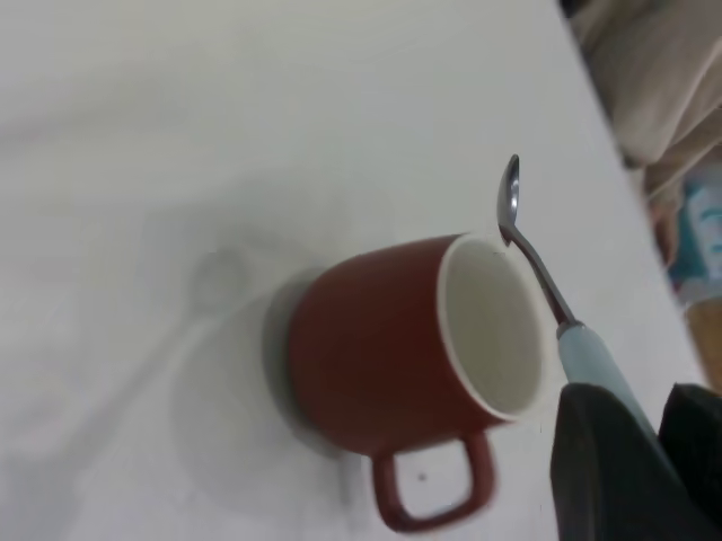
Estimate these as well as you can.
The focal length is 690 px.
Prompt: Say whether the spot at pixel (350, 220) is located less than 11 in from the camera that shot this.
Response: No

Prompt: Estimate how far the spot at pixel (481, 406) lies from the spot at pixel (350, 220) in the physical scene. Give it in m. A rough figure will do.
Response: Around 0.15 m

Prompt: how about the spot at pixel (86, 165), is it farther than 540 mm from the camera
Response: No

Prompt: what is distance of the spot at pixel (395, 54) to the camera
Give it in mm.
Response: Around 442 mm

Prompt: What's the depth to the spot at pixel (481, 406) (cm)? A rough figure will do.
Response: Around 25 cm

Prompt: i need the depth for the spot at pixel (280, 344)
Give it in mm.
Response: Around 306 mm

